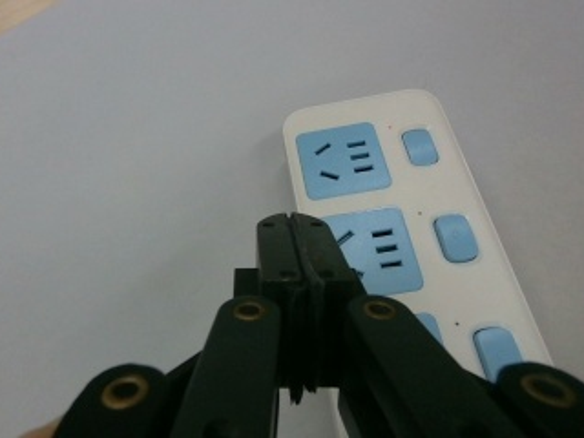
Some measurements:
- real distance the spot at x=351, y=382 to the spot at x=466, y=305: 8.3 centimetres
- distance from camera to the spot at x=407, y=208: 15.7 centimetres
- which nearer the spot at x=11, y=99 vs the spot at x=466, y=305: the spot at x=466, y=305
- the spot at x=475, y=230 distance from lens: 15.2 centimetres
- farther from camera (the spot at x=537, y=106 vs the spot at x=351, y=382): the spot at x=537, y=106
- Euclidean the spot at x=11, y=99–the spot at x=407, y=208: 25.0 centimetres
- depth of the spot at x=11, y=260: 18.8 centimetres
